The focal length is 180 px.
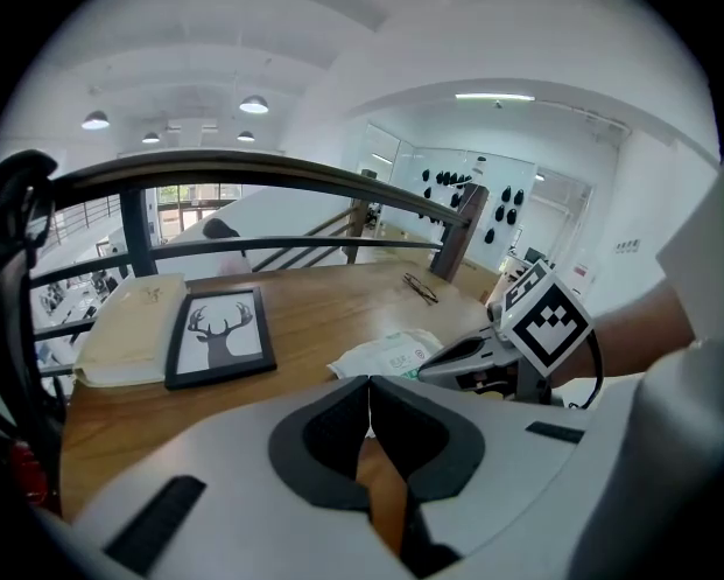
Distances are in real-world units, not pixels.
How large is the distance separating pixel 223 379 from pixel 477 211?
59.69 inches

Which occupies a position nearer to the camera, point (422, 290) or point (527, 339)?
point (527, 339)

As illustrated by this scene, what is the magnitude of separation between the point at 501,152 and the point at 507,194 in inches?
30.17

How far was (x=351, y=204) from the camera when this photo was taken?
2.182 meters

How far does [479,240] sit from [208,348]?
343.1cm

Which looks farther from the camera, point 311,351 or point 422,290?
point 422,290

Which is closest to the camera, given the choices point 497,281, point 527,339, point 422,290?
point 527,339

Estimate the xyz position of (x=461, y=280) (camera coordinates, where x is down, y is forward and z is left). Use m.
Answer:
(-0.150, 2.574, -1.572)

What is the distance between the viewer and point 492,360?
139mm

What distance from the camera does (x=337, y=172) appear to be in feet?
1.503

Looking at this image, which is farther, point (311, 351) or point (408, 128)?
point (408, 128)

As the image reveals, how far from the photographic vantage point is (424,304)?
0.473 m

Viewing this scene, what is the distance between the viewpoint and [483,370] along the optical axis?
14.3 centimetres

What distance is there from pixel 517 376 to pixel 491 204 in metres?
3.339

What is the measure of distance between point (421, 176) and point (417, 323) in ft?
13.099

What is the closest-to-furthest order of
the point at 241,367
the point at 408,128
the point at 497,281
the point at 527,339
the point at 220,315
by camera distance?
the point at 527,339, the point at 241,367, the point at 220,315, the point at 497,281, the point at 408,128

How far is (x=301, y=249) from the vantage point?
206.0 cm

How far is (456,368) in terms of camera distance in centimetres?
16.7

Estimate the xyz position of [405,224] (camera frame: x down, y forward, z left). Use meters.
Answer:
(-1.492, 3.812, -0.976)

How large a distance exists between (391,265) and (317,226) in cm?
163.5

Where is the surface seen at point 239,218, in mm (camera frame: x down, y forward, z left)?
(-718, 1520, 1240)

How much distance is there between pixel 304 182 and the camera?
429mm

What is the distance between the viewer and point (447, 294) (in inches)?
22.24
